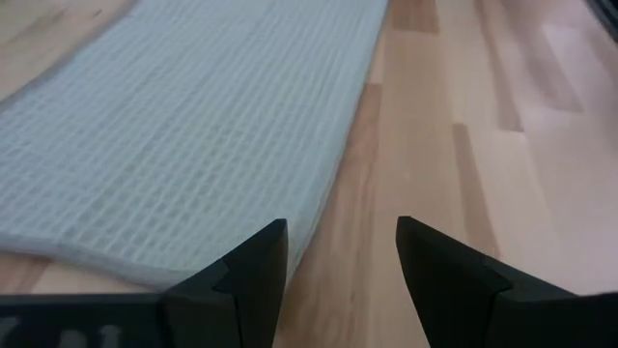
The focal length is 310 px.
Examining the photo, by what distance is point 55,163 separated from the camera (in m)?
0.161

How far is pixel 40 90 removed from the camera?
0.637ft

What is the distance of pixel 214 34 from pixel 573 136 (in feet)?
0.836

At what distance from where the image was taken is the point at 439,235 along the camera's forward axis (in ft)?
0.288

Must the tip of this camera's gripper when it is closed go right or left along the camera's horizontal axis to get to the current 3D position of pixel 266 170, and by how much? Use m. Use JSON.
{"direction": "left", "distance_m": 0.034}

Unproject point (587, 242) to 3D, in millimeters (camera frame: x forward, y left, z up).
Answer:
(148, -132, -31)

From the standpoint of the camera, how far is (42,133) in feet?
0.567

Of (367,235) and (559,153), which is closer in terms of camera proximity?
(367,235)

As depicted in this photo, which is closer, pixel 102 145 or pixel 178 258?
pixel 178 258

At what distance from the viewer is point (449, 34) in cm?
25.4

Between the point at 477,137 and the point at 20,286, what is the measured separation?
235mm

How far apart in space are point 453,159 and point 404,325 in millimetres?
97

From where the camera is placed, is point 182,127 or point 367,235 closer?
point 367,235

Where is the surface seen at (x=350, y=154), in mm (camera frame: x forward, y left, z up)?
(174, -21, 13)

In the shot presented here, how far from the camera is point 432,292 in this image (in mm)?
81

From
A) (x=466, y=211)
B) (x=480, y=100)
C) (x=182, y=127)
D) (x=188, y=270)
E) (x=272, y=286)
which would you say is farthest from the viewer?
(x=480, y=100)

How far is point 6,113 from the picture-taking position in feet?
0.594

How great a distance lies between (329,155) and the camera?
173mm

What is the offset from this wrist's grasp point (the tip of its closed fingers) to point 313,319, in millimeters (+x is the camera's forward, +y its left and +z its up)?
(13, 9, -37)

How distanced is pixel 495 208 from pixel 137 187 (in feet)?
0.592

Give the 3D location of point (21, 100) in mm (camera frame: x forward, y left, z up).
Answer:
(188, 176, 47)

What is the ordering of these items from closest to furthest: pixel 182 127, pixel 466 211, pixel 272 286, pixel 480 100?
pixel 272 286 < pixel 466 211 < pixel 182 127 < pixel 480 100

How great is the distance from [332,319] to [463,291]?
0.227ft

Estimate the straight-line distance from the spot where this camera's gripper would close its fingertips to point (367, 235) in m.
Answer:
0.040

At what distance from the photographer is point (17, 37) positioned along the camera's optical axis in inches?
8.90

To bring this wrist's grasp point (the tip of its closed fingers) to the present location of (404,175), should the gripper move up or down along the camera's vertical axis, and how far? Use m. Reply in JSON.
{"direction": "up", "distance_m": 0.020}

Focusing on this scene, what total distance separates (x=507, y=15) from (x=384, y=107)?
182 mm
